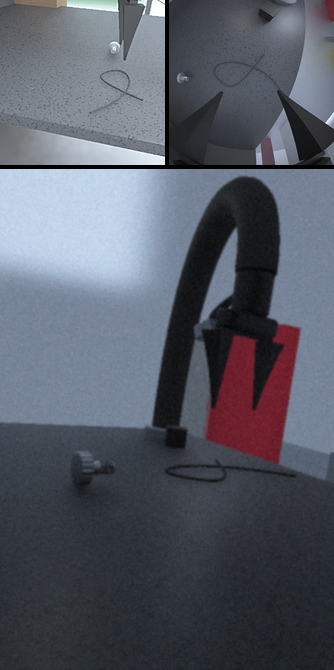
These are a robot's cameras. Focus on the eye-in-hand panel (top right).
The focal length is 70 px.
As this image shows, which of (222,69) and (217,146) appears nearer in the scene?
(222,69)

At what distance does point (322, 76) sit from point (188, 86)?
6.133 ft

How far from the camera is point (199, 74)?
20.1 cm

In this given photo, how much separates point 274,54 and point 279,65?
35 mm

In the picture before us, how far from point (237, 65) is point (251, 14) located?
15.3 cm

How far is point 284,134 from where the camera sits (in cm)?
133.3

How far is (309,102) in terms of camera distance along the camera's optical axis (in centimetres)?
124.2

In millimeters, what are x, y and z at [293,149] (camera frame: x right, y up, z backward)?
(838, -1306, -831)

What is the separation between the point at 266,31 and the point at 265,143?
2.394 m

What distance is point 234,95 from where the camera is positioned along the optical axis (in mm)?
237

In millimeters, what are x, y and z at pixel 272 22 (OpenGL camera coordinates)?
(58, 164, -148)

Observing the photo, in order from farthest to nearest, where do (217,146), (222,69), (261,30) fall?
(217,146)
(222,69)
(261,30)

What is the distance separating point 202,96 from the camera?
238 mm

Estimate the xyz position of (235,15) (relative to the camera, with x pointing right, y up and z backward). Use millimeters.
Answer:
(-41, 181, -137)

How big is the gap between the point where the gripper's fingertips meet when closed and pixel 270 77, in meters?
0.113

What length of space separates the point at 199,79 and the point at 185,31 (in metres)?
0.187

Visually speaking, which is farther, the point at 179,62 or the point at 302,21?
the point at 179,62

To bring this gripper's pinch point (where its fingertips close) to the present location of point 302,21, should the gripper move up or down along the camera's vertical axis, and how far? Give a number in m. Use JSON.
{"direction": "up", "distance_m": 0.209}

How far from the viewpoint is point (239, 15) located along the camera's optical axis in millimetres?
138

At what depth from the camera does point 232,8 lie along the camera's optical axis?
12.5 centimetres

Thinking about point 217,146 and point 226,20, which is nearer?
point 226,20

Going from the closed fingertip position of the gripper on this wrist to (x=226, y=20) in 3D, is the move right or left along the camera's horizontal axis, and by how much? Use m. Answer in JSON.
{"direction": "left", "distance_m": 0.065}

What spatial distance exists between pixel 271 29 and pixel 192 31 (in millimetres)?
241

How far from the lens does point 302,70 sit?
942mm

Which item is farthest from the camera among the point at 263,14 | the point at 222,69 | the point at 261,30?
the point at 222,69

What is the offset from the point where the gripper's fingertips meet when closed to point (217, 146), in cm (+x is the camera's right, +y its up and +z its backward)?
(-32.9, -63.3, -37.0)

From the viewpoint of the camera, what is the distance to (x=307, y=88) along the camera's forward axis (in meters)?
1.081
